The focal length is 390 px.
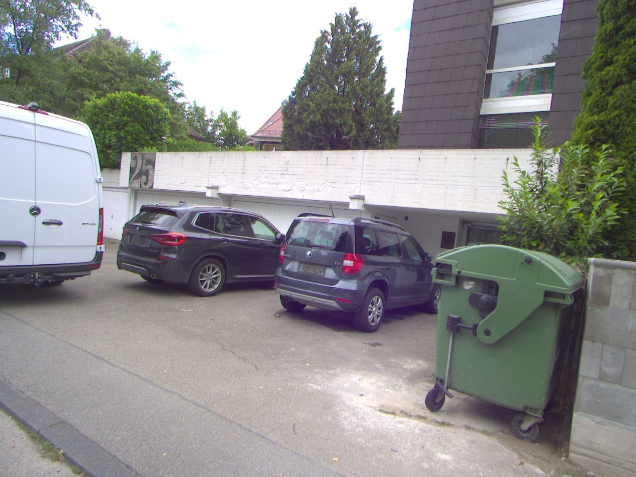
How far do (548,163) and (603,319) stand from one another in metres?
2.40

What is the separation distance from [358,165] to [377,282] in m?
4.49

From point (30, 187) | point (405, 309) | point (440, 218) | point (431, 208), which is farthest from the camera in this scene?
point (440, 218)

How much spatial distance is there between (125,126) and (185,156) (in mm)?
4107

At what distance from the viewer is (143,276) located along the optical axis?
704cm

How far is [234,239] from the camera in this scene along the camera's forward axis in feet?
25.7

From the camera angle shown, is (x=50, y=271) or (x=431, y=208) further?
(x=431, y=208)

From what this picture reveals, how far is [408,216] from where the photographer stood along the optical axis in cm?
1154

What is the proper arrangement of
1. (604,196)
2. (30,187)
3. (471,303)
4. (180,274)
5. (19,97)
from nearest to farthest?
(471,303), (604,196), (30,187), (180,274), (19,97)

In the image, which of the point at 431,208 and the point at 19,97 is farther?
the point at 19,97

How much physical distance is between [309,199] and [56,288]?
19.7 ft

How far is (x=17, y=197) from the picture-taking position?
17.7ft

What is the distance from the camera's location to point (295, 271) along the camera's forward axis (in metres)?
6.17

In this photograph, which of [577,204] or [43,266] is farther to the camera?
[43,266]

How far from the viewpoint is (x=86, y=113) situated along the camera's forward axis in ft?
57.6

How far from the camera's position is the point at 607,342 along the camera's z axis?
256 cm

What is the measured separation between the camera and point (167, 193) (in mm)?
15474

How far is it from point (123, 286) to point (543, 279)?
732 cm

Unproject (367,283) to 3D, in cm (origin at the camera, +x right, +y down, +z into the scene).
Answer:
(73, 63, 571)

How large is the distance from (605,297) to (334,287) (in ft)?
11.5

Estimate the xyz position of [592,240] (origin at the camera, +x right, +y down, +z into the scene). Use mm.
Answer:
(2804, 16, 3833)

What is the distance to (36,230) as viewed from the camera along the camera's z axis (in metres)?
5.59

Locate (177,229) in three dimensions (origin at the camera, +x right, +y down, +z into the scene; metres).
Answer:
(-2.43, -0.14, 7.01)
